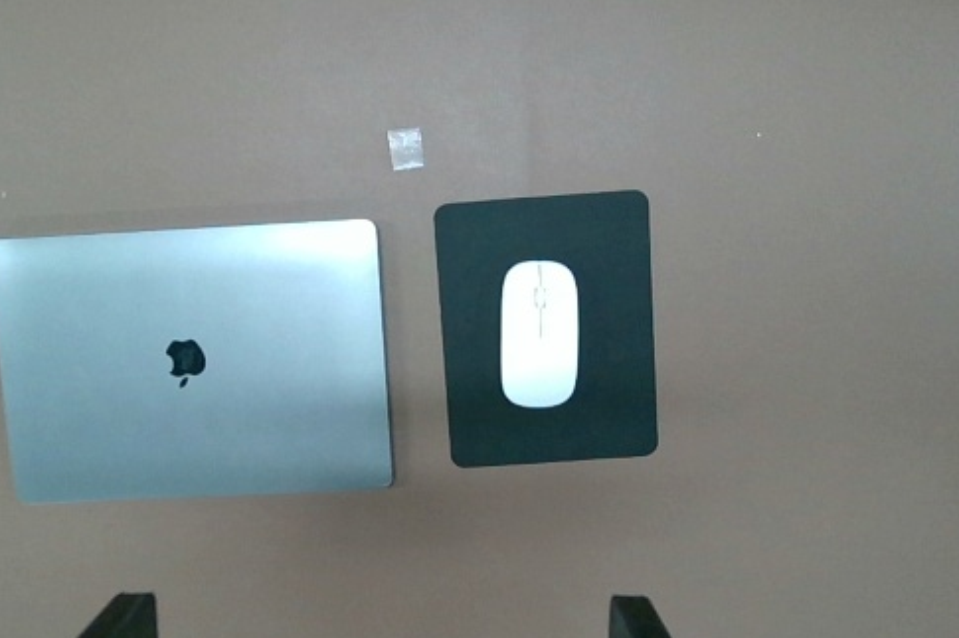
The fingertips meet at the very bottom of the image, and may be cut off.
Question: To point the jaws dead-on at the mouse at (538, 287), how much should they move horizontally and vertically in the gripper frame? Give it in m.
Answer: right 0.091 m, up 0.053 m

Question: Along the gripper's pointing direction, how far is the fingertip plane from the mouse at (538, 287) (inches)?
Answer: 17.0 in

